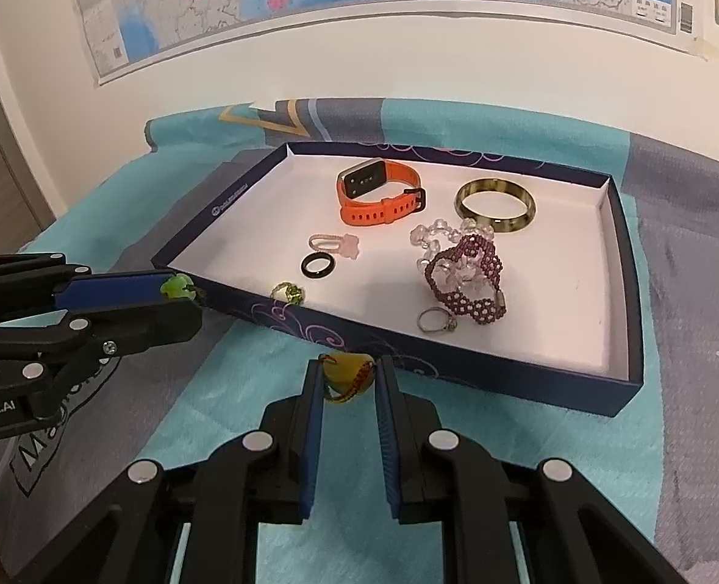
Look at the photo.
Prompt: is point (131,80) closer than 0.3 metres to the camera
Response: No.

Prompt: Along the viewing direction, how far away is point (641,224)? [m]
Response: 0.23

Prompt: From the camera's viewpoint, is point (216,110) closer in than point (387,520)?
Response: No.

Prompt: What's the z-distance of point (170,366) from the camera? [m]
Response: 0.21

